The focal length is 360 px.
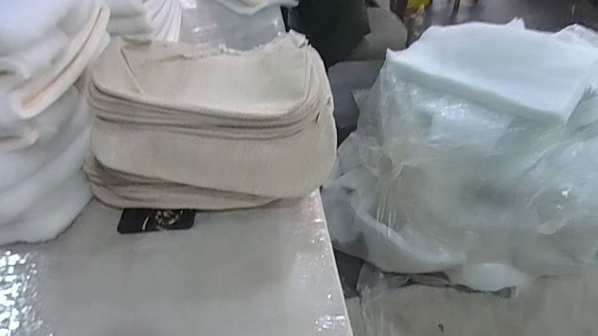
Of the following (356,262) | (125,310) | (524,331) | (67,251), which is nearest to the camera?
(125,310)

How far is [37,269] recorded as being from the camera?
2.473ft

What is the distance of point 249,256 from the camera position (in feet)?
2.40

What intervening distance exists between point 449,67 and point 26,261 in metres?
1.35

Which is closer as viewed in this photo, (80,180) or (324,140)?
(324,140)

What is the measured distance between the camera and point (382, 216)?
1335 millimetres

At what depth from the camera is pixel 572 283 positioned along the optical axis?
139.4 centimetres

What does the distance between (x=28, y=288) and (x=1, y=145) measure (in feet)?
0.99

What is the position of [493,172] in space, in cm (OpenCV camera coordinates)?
(60.9, 1.5, 113.3)

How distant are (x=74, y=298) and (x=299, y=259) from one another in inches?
17.40

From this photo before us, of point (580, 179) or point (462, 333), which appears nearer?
point (580, 179)

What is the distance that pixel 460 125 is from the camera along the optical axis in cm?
116.9

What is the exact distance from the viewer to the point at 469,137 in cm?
115.7

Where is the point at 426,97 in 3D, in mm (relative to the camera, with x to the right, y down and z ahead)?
(447, -246, 1266)

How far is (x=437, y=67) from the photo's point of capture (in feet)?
4.32

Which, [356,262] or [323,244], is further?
[356,262]

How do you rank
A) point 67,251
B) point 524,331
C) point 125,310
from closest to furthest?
point 125,310 < point 67,251 < point 524,331

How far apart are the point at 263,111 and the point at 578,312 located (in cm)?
147.6

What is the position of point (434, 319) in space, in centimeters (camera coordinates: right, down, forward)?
(49.8, 55.8, 133.4)

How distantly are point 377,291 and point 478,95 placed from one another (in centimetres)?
80.3

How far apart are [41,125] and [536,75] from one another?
1309 mm

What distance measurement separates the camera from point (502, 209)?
112.2 centimetres

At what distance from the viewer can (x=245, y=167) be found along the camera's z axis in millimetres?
702
